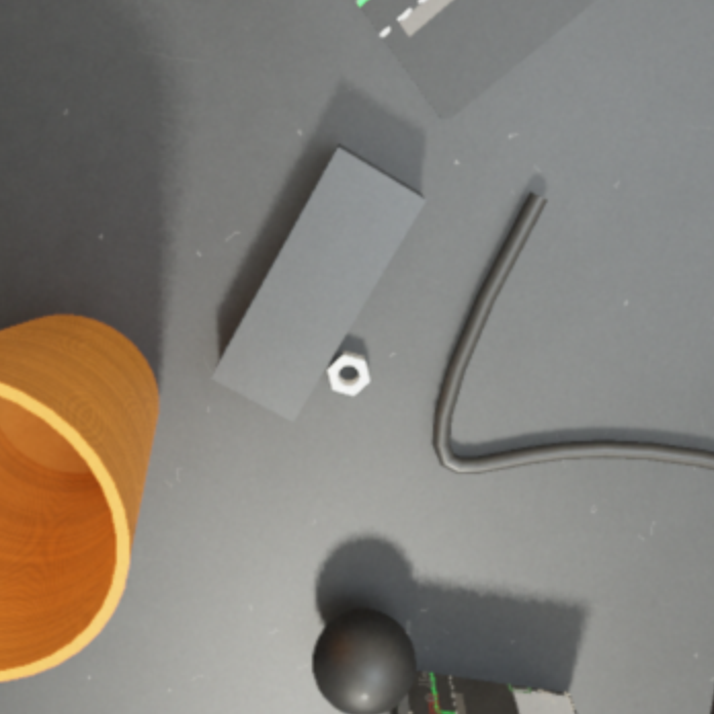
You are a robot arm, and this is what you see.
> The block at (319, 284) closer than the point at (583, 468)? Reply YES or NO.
YES
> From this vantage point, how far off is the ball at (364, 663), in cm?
30.3 centimetres
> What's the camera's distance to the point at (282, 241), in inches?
11.6 inches
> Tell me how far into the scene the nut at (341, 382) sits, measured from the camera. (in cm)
30.5 centimetres
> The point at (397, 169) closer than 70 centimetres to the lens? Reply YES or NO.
YES
